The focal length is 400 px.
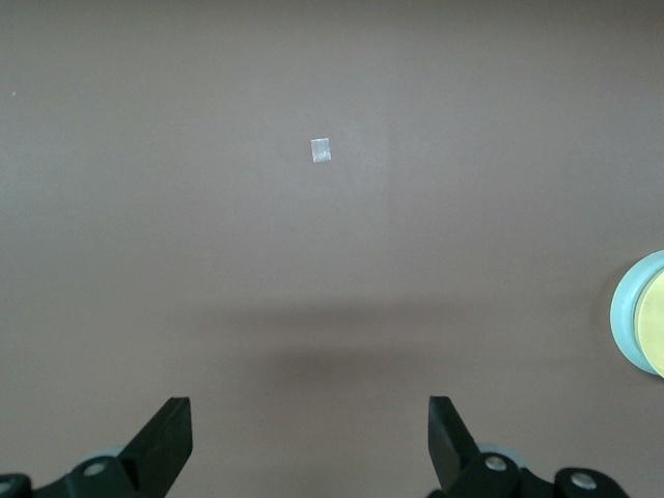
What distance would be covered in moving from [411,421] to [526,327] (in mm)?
212

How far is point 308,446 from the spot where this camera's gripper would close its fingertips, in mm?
475

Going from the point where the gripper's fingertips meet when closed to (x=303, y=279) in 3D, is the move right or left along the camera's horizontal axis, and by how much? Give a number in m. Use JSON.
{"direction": "left", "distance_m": 0.034}

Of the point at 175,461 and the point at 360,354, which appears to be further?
the point at 360,354

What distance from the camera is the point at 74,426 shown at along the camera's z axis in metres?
0.588

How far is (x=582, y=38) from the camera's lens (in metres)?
0.519

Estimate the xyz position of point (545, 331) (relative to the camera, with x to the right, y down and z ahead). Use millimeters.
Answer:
(295, 110, 561)

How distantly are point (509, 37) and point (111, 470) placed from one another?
60.9cm

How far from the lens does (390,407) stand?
1.889 ft

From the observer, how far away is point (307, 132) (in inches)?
21.18

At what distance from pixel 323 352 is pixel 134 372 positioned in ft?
0.904

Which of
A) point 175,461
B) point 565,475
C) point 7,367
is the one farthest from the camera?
point 7,367

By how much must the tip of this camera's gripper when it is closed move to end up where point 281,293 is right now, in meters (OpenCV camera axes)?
(-0.064, -0.007, 0.397)

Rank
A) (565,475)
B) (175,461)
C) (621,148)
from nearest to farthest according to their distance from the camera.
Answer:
(565,475), (175,461), (621,148)

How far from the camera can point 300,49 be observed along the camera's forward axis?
0.527 m

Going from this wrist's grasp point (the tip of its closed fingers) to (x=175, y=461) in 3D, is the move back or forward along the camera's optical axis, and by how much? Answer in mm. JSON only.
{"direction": "back", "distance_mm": 28}

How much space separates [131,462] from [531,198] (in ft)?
1.818

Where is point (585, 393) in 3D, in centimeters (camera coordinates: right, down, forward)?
(35.8, 20.1, 57.0)

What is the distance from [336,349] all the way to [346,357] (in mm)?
18

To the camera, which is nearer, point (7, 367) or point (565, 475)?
point (565, 475)

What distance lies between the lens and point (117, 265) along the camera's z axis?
56.1cm

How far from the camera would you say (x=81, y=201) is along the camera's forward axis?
553mm

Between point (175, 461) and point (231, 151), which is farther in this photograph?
point (231, 151)

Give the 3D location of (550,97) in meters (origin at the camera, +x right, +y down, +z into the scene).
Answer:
(0.285, -0.207, 0.528)

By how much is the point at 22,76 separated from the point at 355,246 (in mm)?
503

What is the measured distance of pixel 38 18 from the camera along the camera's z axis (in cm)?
52.8

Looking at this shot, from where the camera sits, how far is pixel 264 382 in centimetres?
57.5
